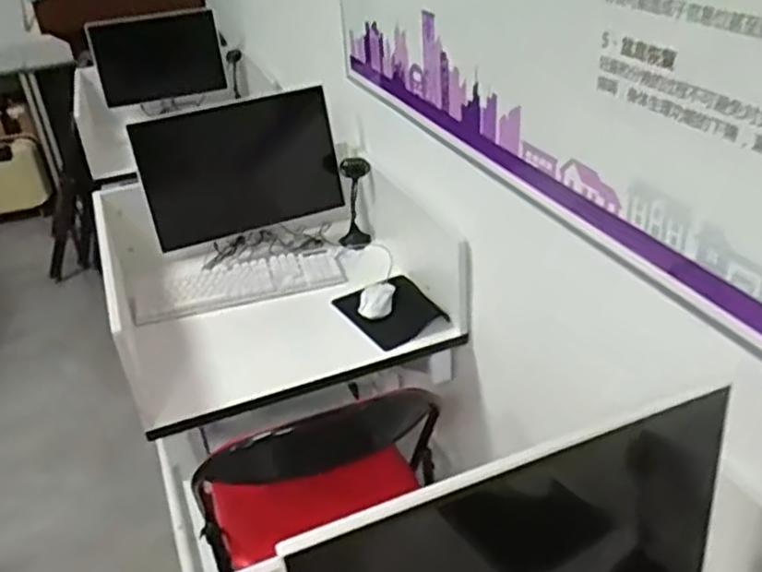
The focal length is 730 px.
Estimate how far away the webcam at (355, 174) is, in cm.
148.3
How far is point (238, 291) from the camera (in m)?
1.403
